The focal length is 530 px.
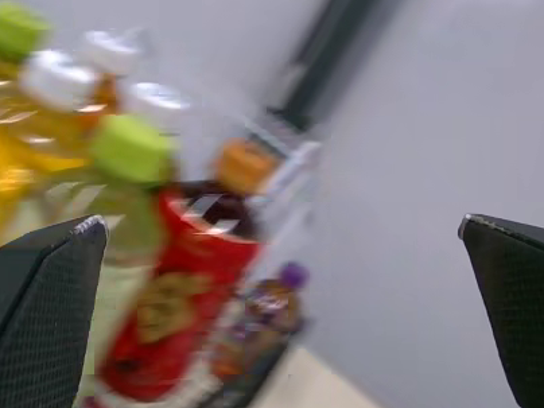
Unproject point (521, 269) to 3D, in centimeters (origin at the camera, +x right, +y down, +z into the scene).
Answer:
(3.9, 1.0, 8.5)

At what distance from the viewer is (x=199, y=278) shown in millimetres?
312

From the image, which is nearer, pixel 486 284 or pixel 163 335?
pixel 486 284

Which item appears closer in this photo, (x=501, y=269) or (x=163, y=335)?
(x=501, y=269)

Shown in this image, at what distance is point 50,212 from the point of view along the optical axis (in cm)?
22.5

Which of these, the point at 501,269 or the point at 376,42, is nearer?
the point at 501,269

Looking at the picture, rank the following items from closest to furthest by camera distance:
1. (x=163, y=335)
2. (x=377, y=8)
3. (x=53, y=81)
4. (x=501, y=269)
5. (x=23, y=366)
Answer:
(x=23, y=366)
(x=501, y=269)
(x=53, y=81)
(x=163, y=335)
(x=377, y=8)

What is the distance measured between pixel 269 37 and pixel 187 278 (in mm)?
593

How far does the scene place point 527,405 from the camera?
0.08 meters

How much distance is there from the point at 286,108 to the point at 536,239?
765 millimetres

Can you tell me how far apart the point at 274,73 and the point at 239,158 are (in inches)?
21.58

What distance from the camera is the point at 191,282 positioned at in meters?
0.31

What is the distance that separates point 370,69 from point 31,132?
64.0 centimetres

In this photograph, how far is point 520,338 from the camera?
3.36 inches

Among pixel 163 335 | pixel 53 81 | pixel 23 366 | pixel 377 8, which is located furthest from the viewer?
pixel 377 8

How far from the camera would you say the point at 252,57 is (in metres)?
0.83

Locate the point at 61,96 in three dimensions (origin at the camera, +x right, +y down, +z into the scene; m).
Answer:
(-0.093, -0.047, 0.225)

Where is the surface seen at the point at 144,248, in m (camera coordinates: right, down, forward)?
(-0.063, 0.022, 0.258)

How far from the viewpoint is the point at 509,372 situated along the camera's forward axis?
3.49 inches

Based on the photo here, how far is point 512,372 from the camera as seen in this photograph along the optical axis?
0.289 feet

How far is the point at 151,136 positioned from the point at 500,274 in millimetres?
185

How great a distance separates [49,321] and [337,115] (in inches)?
30.10

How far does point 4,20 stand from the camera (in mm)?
265
